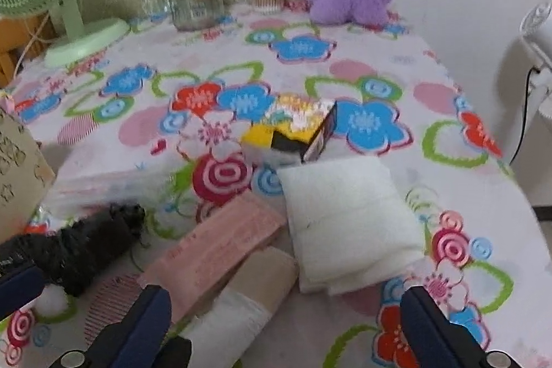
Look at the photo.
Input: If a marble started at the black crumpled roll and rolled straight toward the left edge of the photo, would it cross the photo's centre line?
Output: No.
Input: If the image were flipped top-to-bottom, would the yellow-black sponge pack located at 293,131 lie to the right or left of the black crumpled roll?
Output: Right.
